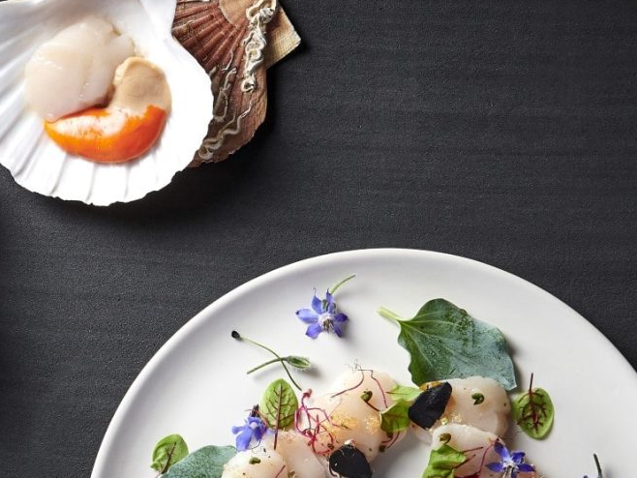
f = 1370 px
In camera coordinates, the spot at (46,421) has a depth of 64 centimeters.
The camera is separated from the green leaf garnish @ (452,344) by 61 centimeters.
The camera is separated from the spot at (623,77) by 65 centimeters.
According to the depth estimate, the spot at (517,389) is 62 centimeters from the camera.
